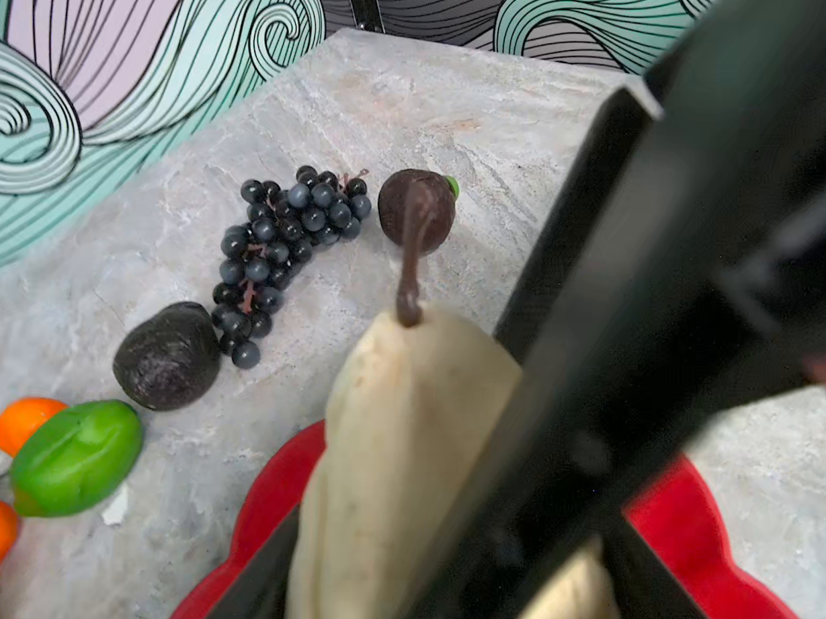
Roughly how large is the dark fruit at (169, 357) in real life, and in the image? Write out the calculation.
Physical size ≈ 5.6 cm
Endpoints: (145, 321), (196, 398)
Apparent size = sqrt((196 - 145)^2 + (398 - 321)^2) = 92 px
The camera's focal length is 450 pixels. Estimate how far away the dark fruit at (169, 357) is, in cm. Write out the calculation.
Depth = focal length * physical size / apparent size = 450 * 5.6 / 92 = 27.4 cm
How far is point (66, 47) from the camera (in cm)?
45.4
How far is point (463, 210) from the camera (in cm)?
39.5
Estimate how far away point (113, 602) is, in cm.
24.2
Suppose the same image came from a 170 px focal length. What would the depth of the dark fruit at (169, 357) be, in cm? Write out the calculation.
Depth = focal length * physical size / apparent size = 170 * 5.6 / 92 = 10.3 cm
